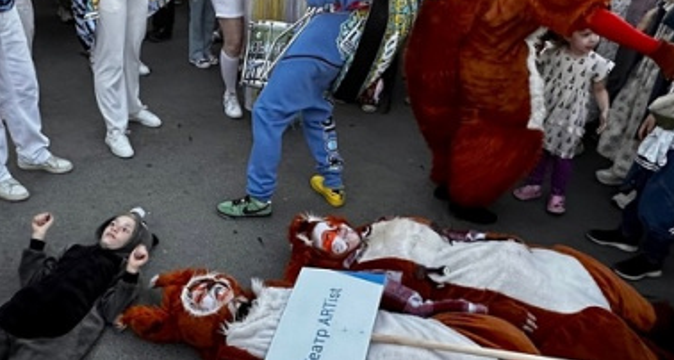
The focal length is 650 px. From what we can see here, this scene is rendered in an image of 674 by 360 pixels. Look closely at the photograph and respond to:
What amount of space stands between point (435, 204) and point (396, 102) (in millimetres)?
1679

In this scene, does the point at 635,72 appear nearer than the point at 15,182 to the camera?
No

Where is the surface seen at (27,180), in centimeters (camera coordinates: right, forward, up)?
(-187, 372, -1)

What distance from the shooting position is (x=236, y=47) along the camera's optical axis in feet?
15.5

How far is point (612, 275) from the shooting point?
2860 millimetres

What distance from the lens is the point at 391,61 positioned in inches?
136

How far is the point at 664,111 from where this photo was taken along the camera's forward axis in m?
3.25

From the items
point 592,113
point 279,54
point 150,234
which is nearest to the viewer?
point 150,234

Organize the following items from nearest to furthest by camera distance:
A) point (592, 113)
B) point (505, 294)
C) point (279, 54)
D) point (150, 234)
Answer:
point (505, 294) < point (150, 234) < point (279, 54) < point (592, 113)

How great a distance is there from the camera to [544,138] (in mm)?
3922

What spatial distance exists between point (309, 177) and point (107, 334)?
5.84 ft

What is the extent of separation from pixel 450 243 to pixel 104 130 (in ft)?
8.56

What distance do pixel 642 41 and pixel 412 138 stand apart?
194 cm

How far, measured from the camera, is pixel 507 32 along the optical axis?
11.0 feet

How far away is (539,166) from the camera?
4.22 m

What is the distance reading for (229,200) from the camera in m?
3.83

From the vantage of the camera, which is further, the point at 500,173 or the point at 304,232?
the point at 500,173

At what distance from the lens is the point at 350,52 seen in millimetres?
3363

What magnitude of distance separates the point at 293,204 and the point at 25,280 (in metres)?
1.60

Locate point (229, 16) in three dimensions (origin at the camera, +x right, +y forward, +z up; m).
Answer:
(-0.78, 4.54, 1.15)

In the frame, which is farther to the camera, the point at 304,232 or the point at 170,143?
the point at 170,143

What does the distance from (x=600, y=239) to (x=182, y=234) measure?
235 cm

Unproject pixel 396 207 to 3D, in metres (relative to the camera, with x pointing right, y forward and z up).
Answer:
(0.34, 3.96, -0.17)
